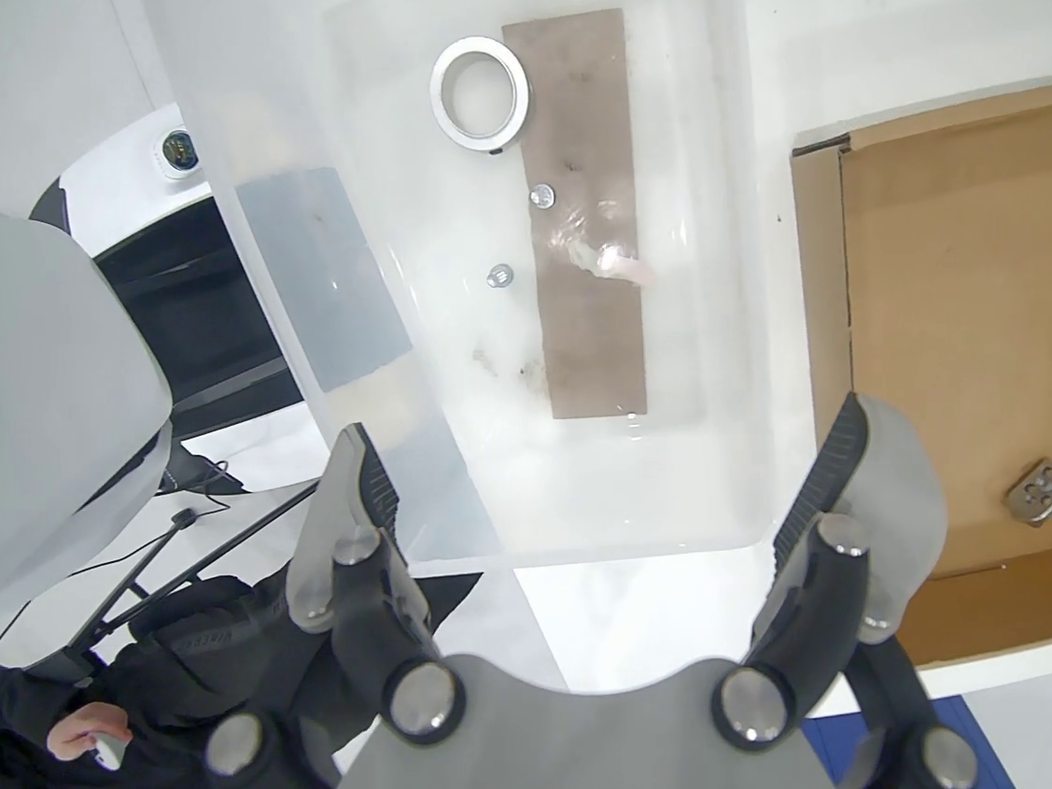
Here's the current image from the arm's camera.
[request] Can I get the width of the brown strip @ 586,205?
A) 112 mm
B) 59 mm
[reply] B
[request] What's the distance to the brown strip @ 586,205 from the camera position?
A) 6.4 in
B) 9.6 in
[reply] B
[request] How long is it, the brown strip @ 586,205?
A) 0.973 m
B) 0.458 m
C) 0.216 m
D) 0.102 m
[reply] C
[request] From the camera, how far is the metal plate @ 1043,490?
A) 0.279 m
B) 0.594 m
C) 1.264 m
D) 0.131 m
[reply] A
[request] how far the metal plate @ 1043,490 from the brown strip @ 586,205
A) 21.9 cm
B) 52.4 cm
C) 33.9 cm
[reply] C
